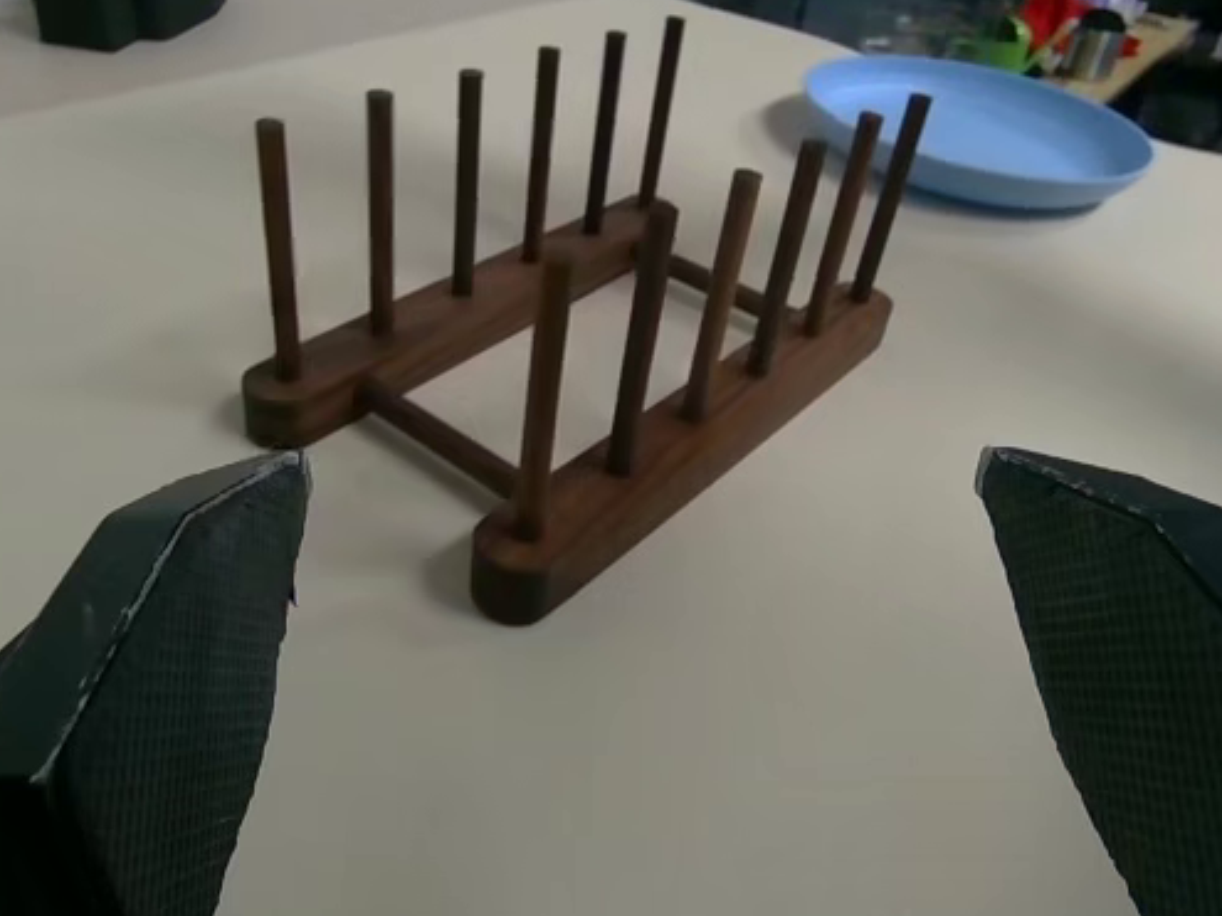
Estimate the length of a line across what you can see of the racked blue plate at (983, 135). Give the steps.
True size ≈ 18.0 cm
Edges: (811, 97), (1143, 171)
Size in the image = √((1143 − 811)² + (171 − 97)²) = 340 px
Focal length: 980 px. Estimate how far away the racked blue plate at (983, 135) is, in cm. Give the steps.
Depth = focal length × true size ÷ size in the image = 980 × 18.0 ÷ 340 = 51.9 cm
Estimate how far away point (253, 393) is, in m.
0.283
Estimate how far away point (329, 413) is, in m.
0.290
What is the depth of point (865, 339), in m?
0.350
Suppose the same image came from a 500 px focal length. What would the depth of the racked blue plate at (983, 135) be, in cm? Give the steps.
Depth = focal length × true size ÷ size in the image = 500 × 18.0 ÷ 340 = 26.5 cm
